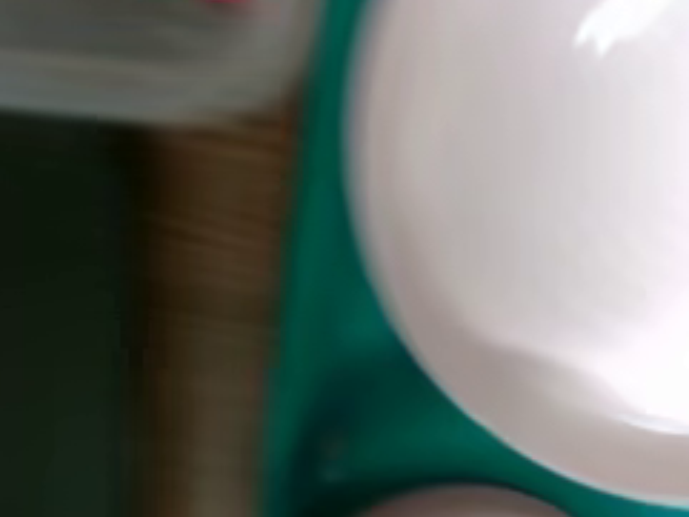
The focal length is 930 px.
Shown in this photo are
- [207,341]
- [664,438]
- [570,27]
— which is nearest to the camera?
[570,27]

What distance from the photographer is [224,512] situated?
278 mm

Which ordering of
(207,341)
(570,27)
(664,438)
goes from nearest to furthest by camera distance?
(570,27) → (664,438) → (207,341)

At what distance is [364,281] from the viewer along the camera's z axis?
24.6 centimetres

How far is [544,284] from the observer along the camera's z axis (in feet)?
0.78

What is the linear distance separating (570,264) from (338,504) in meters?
0.10

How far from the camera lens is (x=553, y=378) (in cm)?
24.3

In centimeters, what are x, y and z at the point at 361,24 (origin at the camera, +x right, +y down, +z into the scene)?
(0.5, -5.5, 22.5)

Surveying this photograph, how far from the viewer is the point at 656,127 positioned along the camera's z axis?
22.4 centimetres

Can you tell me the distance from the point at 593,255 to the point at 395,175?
0.06m

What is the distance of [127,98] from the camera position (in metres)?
0.14

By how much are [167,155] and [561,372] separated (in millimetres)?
117

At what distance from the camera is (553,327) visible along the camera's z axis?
241 mm

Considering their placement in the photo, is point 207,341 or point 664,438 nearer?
point 664,438

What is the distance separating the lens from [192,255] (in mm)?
255

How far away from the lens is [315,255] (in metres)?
0.24

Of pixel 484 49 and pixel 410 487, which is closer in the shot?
pixel 484 49

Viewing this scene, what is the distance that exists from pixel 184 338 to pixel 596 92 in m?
0.13

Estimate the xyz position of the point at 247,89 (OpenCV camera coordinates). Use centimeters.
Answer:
(-1.3, -2.4, 13.8)

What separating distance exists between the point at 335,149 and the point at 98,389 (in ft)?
0.32

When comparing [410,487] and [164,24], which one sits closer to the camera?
[164,24]

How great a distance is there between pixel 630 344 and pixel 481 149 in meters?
0.07

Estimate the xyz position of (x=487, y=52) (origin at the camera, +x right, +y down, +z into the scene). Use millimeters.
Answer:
(34, -48, 220)
